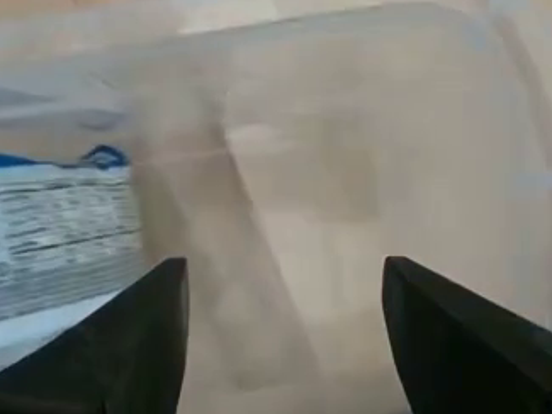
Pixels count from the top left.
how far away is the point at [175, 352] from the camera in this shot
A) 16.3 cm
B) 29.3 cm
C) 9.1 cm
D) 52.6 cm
C

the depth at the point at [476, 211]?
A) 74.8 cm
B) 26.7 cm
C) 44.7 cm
B

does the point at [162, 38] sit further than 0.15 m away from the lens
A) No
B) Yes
B

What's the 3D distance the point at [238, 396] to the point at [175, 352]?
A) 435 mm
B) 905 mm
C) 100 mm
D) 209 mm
D

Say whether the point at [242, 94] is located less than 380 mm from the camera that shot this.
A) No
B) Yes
B

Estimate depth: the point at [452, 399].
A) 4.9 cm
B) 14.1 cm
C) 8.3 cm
C

